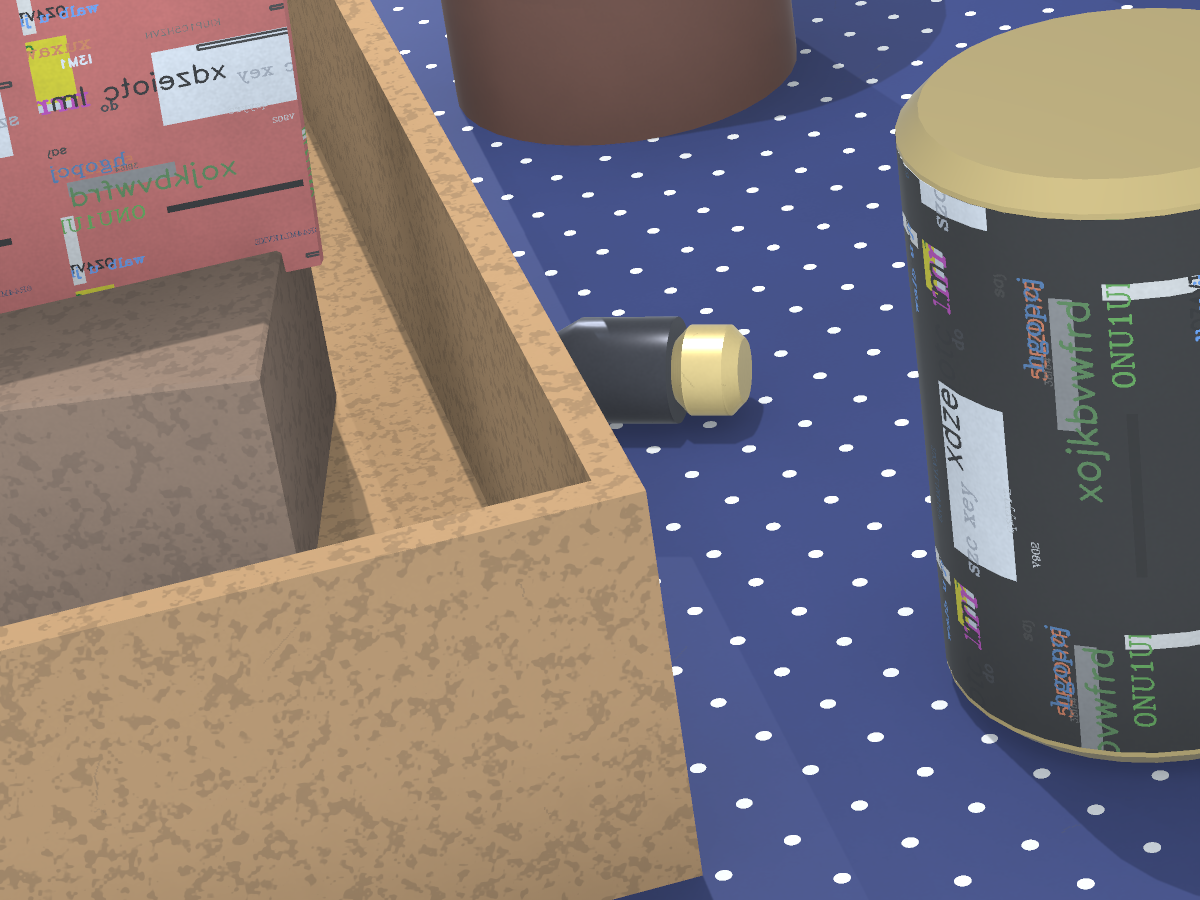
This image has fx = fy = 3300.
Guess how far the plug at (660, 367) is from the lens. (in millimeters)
670 mm.
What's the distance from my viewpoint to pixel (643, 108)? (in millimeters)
804 mm.
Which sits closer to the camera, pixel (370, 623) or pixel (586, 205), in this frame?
Pixel (370, 623).
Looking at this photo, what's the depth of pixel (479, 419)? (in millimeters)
639 mm.
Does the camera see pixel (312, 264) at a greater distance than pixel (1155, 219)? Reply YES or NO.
YES.
